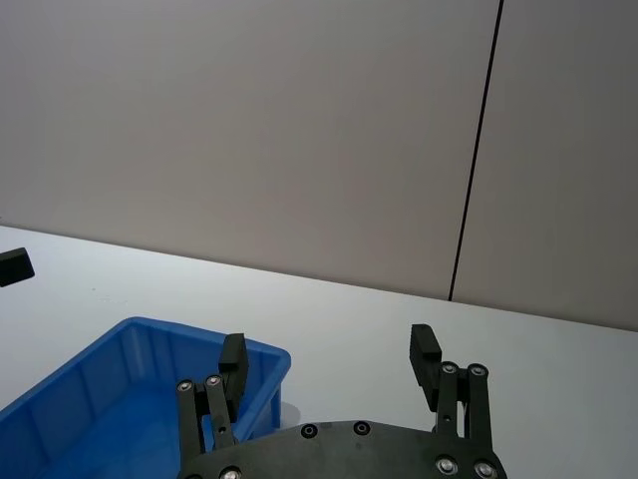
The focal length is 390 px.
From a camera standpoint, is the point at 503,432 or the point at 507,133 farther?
the point at 507,133

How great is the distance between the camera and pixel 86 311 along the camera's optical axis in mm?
527

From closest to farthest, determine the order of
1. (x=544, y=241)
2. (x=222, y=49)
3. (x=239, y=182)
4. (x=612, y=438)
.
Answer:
(x=612, y=438)
(x=544, y=241)
(x=222, y=49)
(x=239, y=182)

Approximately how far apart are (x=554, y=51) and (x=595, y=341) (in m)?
0.35

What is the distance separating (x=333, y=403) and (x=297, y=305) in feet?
0.58

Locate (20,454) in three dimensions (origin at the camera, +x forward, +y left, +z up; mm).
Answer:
(295, 225, -162)

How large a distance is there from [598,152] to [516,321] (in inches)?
9.02

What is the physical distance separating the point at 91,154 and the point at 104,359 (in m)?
0.44

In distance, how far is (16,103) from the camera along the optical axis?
26.34 inches

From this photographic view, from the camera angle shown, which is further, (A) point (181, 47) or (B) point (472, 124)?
(A) point (181, 47)

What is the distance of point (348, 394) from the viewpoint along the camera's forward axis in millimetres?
405

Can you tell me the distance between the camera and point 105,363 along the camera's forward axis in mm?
364

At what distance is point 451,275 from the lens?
0.56 metres

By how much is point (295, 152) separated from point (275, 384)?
342 millimetres

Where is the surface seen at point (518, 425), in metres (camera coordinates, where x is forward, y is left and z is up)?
(0.374, -0.193, -0.178)

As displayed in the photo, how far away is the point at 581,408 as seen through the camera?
15.39 inches

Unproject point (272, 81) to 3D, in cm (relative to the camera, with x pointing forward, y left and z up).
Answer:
(53.6, 6.2, 21.7)

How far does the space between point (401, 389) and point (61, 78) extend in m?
0.68

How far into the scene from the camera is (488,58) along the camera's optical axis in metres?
0.45

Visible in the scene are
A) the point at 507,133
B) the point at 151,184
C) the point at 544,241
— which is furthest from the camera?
the point at 151,184

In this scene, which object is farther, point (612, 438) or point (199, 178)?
point (199, 178)

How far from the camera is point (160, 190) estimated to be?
652mm

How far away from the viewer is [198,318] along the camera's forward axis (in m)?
0.52
